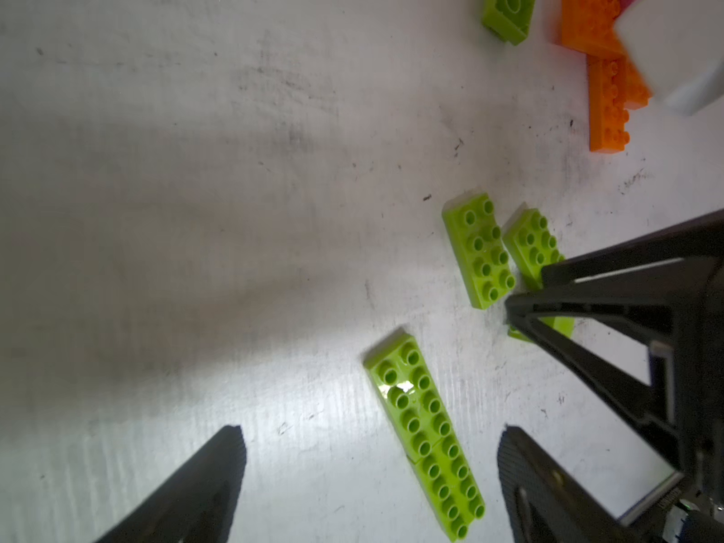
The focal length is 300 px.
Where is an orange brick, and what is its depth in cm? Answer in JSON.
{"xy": [607, 114], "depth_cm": 23.5}
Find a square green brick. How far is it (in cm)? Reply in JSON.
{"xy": [511, 19], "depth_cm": 19.0}
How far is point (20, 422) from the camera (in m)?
0.110
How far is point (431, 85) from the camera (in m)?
0.179
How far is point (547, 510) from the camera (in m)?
0.070
